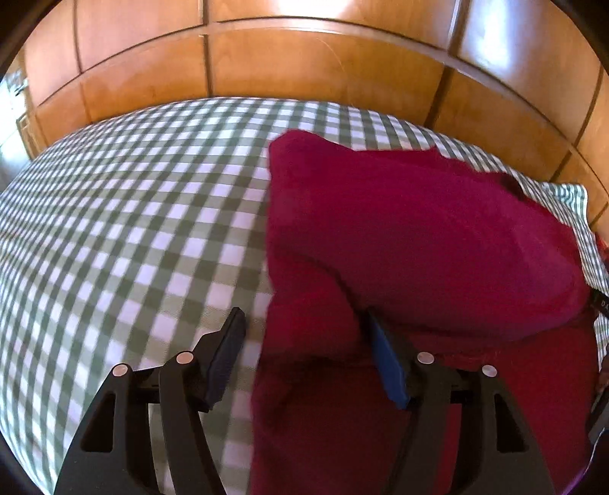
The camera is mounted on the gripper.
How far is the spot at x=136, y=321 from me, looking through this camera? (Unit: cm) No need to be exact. 11cm.
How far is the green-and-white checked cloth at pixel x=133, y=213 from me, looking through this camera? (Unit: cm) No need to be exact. 15cm.
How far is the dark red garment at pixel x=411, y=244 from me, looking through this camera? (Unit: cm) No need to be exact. 11cm.
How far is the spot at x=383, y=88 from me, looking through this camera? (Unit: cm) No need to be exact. 29cm.
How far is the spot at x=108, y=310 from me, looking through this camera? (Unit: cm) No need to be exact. 11cm.
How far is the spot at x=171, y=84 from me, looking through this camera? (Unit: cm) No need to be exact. 30cm.
